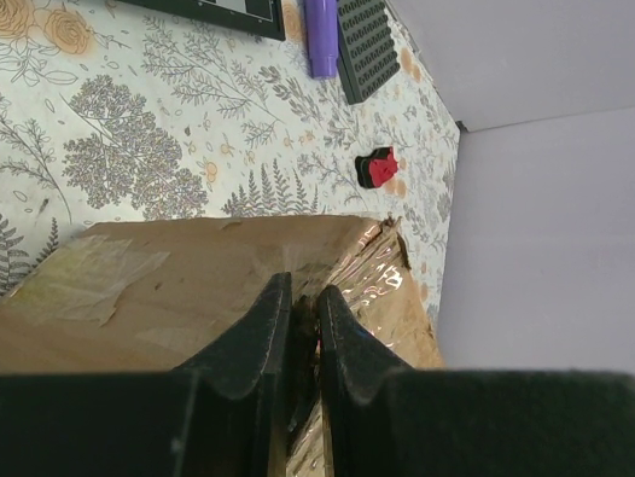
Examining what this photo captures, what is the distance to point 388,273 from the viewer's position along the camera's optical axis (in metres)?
0.168

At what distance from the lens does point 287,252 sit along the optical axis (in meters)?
0.163

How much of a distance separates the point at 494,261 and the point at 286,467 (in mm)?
789

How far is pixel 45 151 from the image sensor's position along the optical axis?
11.11 inches

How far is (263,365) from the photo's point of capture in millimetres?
83

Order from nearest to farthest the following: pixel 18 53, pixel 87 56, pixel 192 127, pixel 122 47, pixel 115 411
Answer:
pixel 115 411 < pixel 18 53 < pixel 87 56 < pixel 122 47 < pixel 192 127

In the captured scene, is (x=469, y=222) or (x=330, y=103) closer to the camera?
(x=330, y=103)

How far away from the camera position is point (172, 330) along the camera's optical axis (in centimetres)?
16.5

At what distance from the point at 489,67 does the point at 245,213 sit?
57.6 cm

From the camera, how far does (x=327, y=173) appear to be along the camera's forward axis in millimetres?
539

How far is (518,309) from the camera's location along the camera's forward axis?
2.594ft

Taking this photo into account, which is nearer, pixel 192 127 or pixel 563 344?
pixel 192 127

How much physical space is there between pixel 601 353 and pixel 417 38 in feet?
1.854

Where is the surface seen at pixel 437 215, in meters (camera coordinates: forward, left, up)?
(0.814, -0.206, 0.039)

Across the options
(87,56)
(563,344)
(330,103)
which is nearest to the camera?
(87,56)

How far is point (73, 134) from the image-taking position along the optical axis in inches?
11.68

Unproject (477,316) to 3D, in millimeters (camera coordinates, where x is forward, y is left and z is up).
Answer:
(821, -276, -135)

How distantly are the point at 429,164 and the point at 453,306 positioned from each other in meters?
0.258

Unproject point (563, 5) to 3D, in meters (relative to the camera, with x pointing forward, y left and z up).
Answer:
(0.660, -0.345, 0.327)

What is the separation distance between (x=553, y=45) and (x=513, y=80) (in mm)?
94

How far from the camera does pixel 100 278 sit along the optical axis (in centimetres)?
22.3

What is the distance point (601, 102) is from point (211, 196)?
750 mm

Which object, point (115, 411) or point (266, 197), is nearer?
point (115, 411)
